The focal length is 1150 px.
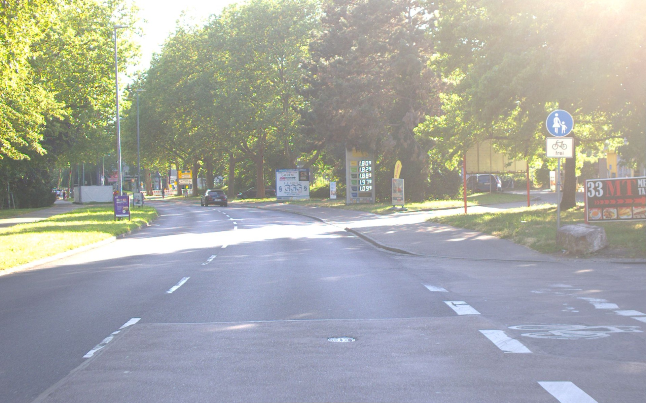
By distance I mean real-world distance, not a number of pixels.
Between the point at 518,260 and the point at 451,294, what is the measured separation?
7.62 metres

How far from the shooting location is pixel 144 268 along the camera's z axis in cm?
2224

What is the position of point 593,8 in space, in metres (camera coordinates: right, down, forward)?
(7.18, -4.95, 30.43)

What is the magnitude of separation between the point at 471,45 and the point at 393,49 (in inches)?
910

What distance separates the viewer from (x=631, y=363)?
9688 millimetres

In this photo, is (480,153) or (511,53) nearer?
(511,53)

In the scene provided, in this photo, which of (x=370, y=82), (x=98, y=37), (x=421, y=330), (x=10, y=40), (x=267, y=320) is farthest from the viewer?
(x=98, y=37)

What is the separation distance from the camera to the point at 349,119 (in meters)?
65.0

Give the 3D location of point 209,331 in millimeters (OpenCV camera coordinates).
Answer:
(-1167, 1406, 12097)

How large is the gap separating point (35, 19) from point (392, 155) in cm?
3771

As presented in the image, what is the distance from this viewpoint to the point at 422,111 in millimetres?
62346

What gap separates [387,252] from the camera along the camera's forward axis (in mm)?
26294

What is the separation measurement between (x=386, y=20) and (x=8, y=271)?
46.5 meters

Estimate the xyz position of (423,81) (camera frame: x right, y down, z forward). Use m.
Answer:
(5.57, -6.25, 62.43)

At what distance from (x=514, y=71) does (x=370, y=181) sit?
40837 millimetres

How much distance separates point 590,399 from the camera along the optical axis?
817cm

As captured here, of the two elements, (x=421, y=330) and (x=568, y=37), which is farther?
(x=568, y=37)

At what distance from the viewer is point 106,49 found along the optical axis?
7052 cm

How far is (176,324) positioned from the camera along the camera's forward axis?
42.5 ft

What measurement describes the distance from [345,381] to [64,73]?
59370mm

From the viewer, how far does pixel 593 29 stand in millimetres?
32402

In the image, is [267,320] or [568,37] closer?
[267,320]

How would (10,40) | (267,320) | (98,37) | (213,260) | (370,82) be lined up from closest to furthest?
(267,320)
(213,260)
(10,40)
(370,82)
(98,37)
